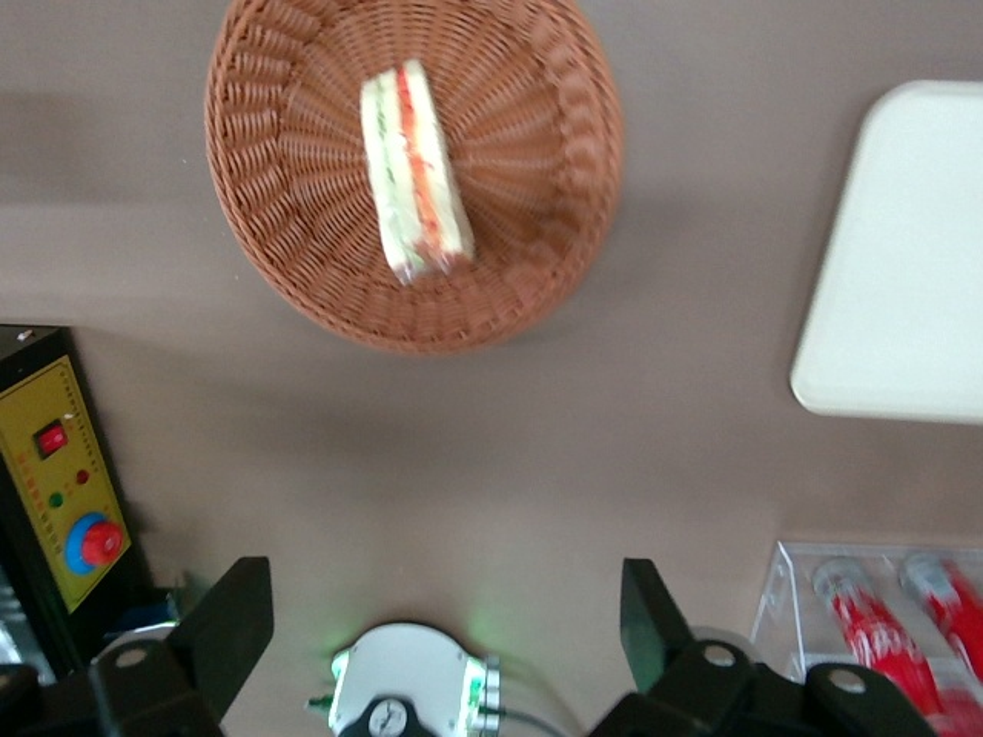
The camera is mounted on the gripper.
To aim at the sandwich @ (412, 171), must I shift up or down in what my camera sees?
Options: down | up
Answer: up
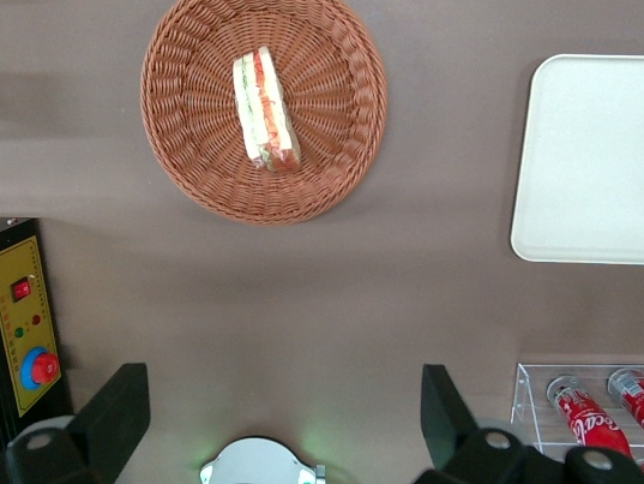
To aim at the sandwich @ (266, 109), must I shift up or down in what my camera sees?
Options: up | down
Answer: up
